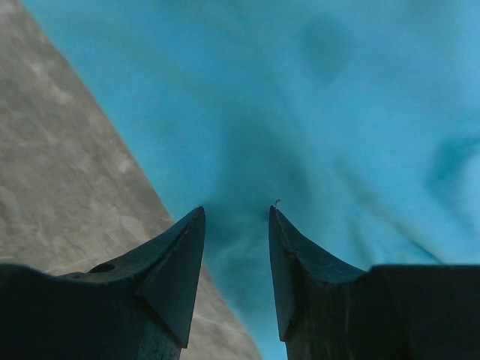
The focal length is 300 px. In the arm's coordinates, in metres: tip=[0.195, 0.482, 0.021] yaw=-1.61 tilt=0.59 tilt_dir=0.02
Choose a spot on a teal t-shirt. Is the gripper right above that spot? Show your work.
Teal t-shirt: pixel (299, 112)
Where the gripper would land: (236, 209)
Gap right in the image ≈ 0.030 m
Gap up in the image ≈ 0.051 m
Image right, in the arm's axes = (cos(yaw), sin(yaw)) = (cos(-1.61), sin(-1.61)) = (-0.039, -0.999)
Image up, in the arm's axes = (-sin(yaw), cos(yaw)) = (0.999, -0.039)
Move = gap right · image right + gap up · image up = 0.030 · (-0.039, -0.999) + 0.051 · (0.999, -0.039) = (0.050, -0.032) m
Target = tip + move = (0.195, 0.482) + (0.050, -0.032) = (0.245, 0.450) m
Distance to move = √(0.050² + (-0.032)²) = 0.059 m
Lined up (within 0.02 m)? 0.059 ≥ 0.02, so no
